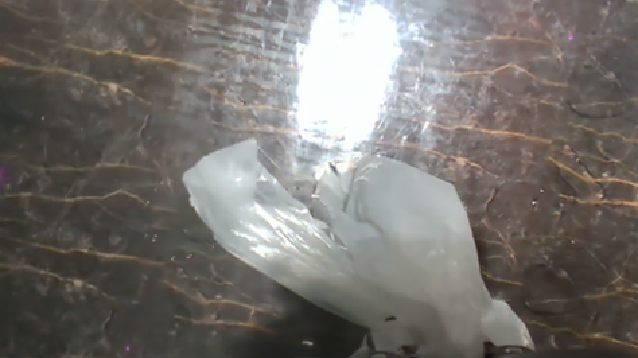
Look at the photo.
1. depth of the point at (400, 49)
17 inches
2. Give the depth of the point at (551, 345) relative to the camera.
18 inches
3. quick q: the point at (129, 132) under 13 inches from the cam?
no
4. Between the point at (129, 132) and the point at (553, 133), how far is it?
12 inches
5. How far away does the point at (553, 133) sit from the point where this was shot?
17 inches
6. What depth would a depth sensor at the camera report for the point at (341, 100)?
17 inches
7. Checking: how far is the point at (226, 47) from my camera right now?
17 inches
